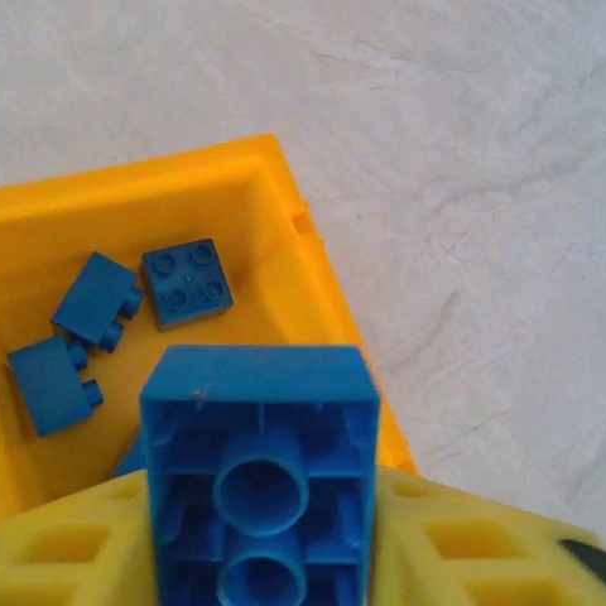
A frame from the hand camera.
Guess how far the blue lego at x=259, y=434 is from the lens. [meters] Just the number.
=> 0.071
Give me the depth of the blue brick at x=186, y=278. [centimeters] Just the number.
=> 20.3
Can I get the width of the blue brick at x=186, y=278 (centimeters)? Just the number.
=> 3.1
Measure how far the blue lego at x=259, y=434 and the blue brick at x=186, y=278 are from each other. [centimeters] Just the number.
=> 13.9
